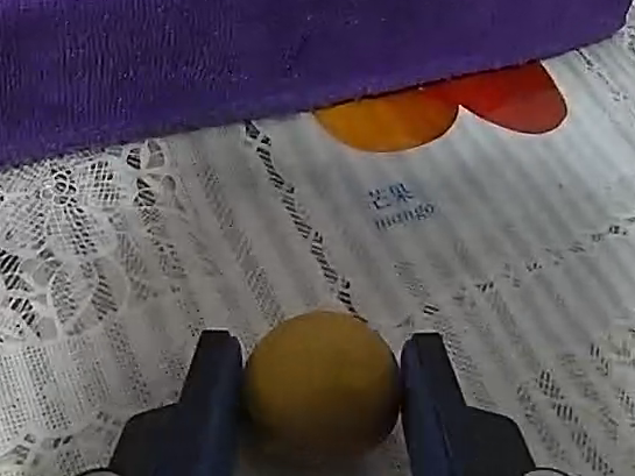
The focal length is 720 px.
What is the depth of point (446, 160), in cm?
17.8
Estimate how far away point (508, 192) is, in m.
0.177
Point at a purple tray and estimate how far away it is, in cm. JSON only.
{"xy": [53, 63], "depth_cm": 13.2}
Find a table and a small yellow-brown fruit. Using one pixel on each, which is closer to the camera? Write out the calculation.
Table: at (623, 249), depth: about 17.2 cm
Small yellow-brown fruit: at (320, 395), depth: about 10.8 cm
Comparison: 10.8 < 17.2
Closer: small yellow-brown fruit
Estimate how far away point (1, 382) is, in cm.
11.4
